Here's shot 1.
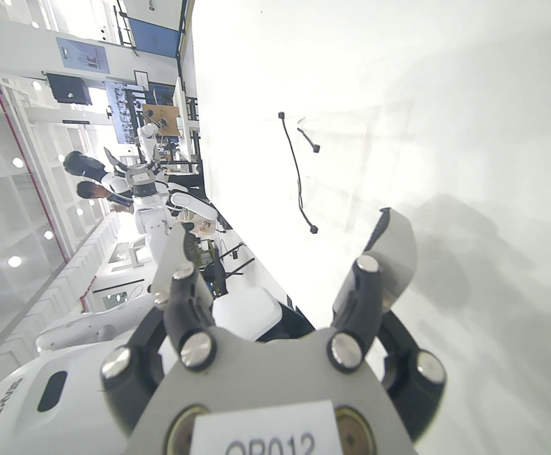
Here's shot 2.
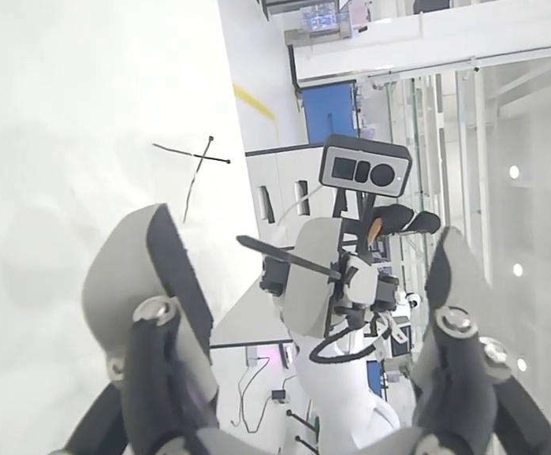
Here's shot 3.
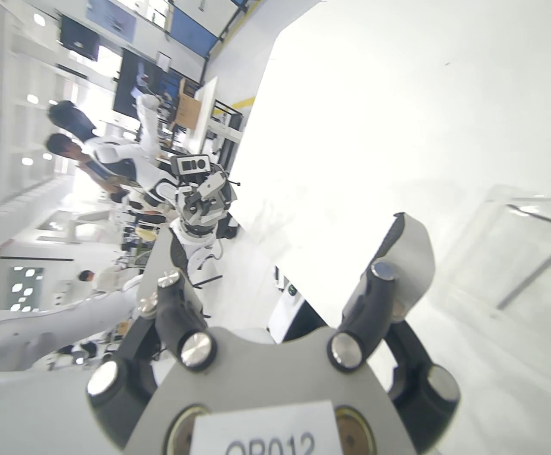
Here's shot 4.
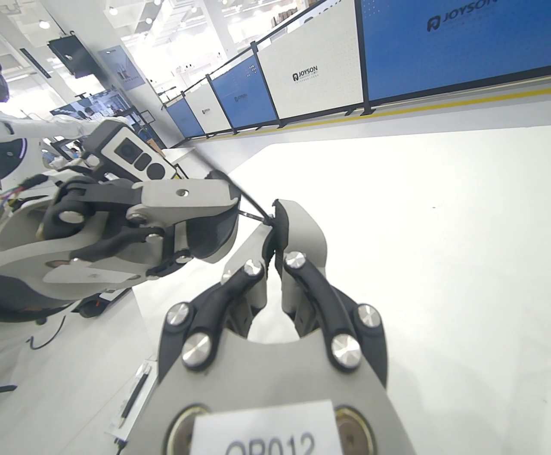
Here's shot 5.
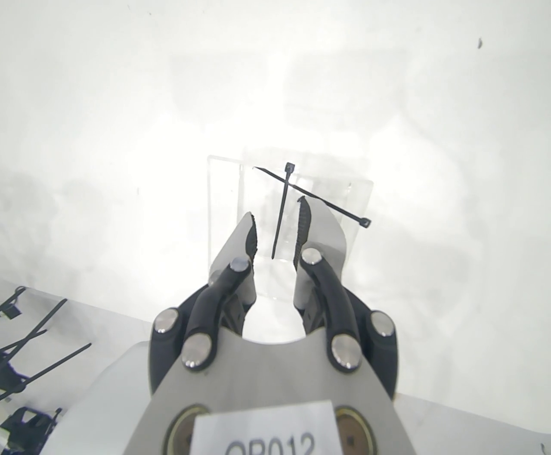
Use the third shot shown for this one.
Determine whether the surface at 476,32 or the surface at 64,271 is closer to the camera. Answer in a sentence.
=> Of the surface at 476,32 and the surface at 64,271, the lower depth value goes to the surface at 476,32.
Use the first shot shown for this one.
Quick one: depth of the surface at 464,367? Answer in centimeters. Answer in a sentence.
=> The distance between the lens and the surface at 464,367 is 10.8 centimeters.
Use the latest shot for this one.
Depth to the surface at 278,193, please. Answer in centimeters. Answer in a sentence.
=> The range from the camera to the surface at 278,193 is 15.5 centimeters.
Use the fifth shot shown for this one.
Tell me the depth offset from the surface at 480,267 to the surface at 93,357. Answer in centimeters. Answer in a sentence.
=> The difference in camera distance, the surface at 93,357 minus the surface at 480,267, is 166.0 centimeters.
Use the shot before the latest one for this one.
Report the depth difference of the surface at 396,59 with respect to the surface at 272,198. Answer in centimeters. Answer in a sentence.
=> The front-to-back separation from the surface at 272,198 back to the surface at 396,59 is 135.5 centimeters.
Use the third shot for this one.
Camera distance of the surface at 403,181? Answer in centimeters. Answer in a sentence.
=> The surface at 403,181 is at a depth of 24.2 centimeters.
